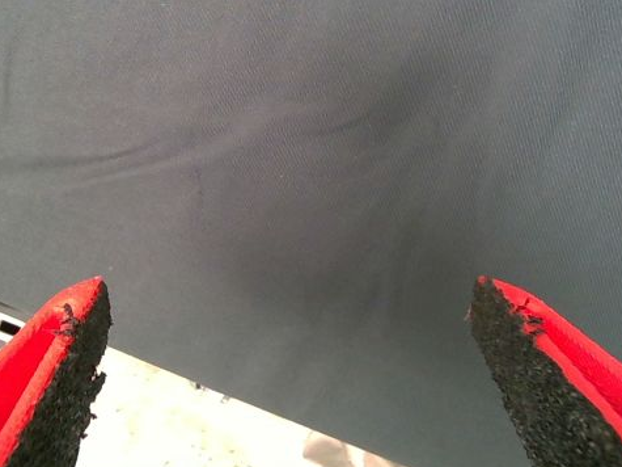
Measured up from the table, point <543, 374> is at 0.107 metres.
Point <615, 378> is 0.112 metres above the table.
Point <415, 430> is 0.000 metres above the table.
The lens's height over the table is 0.168 metres.
